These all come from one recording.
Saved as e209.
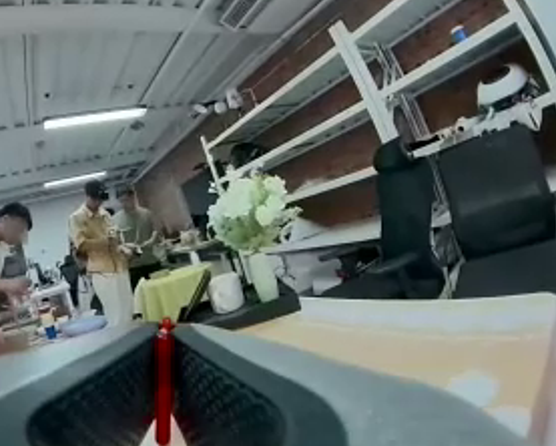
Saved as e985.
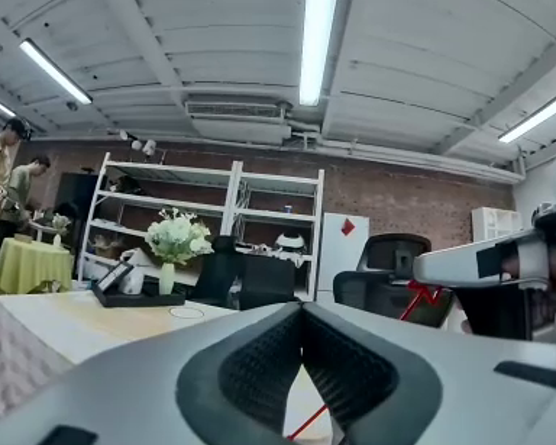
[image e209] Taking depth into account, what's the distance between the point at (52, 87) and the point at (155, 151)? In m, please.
About 2.57 meters.
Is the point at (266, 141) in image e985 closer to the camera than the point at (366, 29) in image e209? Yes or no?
No.
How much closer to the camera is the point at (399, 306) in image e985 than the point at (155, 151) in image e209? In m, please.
4.10 meters.
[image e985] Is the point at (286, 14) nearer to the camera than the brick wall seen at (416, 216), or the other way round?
The point at (286, 14).
